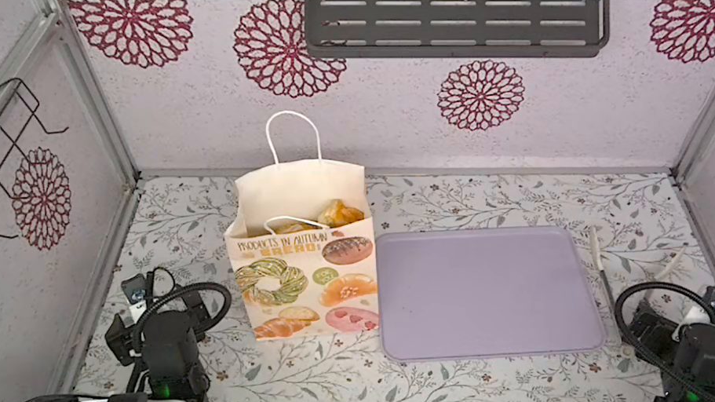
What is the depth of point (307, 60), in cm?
108.0
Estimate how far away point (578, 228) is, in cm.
114.9
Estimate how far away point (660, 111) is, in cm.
116.8
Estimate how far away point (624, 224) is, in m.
1.150
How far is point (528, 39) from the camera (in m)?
0.957
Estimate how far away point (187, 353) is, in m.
0.728
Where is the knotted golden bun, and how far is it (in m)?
(336, 214), 0.900 m
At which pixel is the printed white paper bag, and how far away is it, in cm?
(303, 250), 83.0 cm
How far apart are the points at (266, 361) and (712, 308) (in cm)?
67.1
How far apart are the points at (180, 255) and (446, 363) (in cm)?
53.7
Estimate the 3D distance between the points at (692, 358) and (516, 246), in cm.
42.0
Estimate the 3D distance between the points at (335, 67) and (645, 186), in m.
0.685
